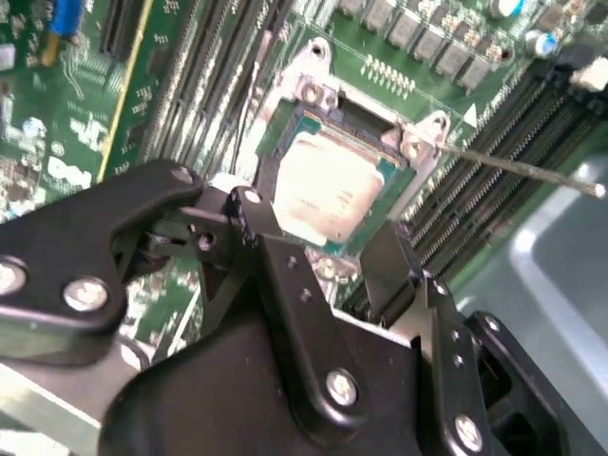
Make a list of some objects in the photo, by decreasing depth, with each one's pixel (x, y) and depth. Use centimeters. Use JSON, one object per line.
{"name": "black memory slot", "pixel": [494, 216], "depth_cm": 17.0}
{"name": "black memory slot", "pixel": [501, 185], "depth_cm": 16.2}
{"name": "green circuit board", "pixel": [82, 116], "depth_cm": 15.6}
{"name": "black memory slot", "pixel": [510, 146], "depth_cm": 15.4}
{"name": "green motherboard", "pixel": [92, 91], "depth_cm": 15.1}
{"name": "black memory slot", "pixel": [522, 96], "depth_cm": 14.4}
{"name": "black memory slot", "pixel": [256, 19], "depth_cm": 13.4}
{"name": "black memory slot", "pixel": [120, 28], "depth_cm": 13.1}
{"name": "cylindrical capacitor", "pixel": [539, 44], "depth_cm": 13.0}

